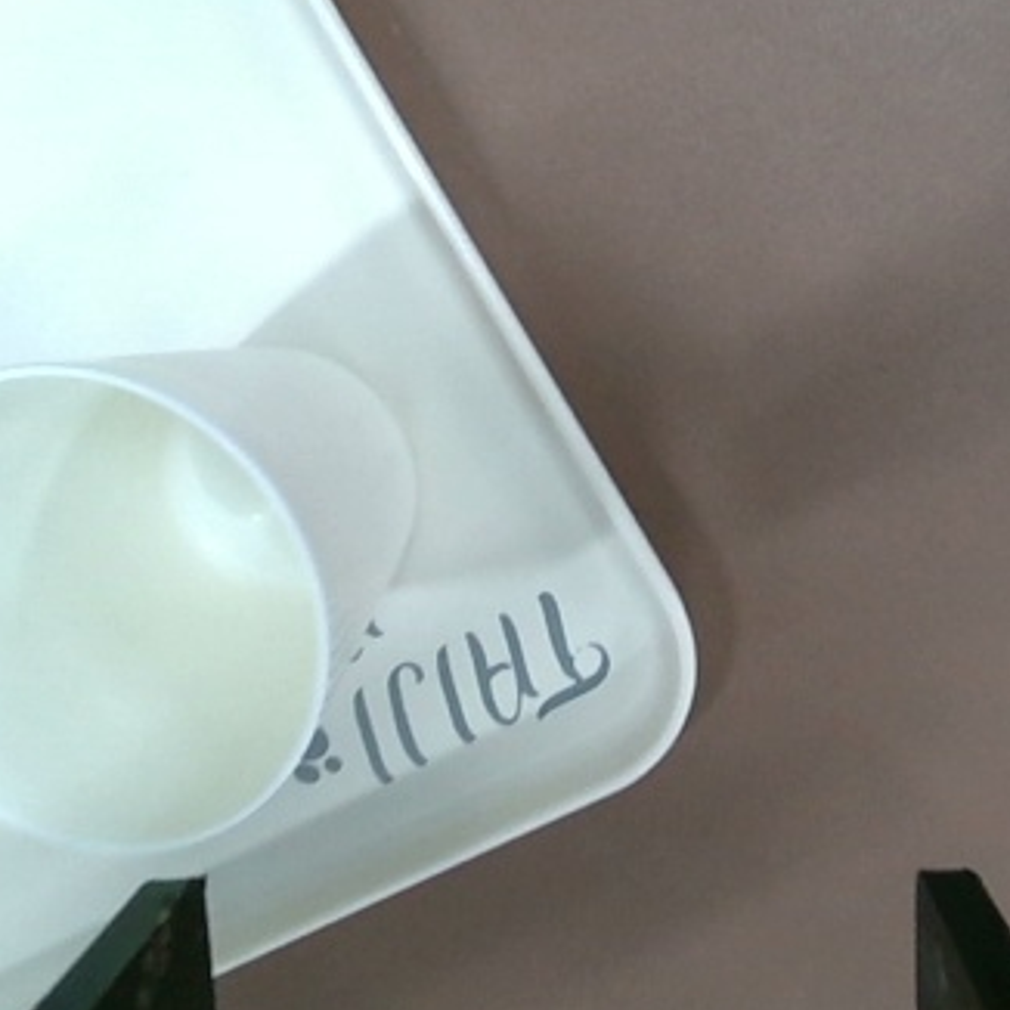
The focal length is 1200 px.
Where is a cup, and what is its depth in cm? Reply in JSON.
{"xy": [66, 630], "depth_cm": 22.2}
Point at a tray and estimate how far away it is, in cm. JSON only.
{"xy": [72, 119], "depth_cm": 24.3}
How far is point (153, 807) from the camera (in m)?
0.198
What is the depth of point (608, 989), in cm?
28.4
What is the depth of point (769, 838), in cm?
27.0
